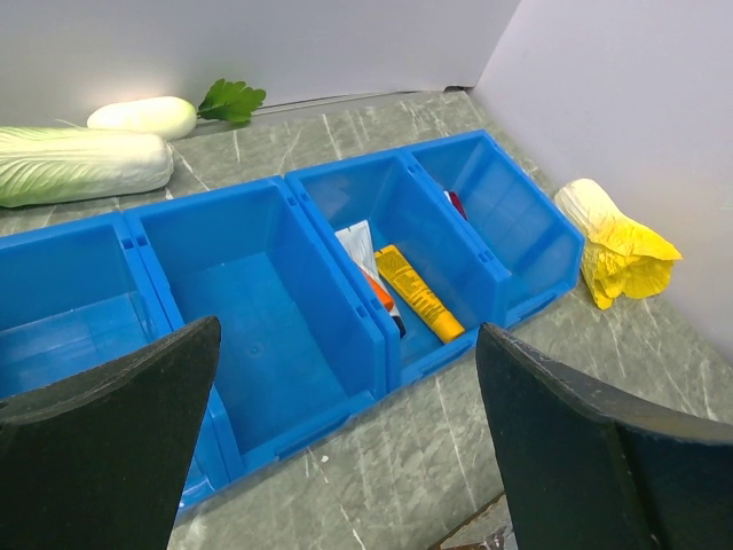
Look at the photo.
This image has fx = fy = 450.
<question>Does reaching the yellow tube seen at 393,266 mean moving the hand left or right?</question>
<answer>right</answer>
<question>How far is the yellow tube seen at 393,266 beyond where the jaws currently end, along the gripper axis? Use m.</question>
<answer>0.285</answer>
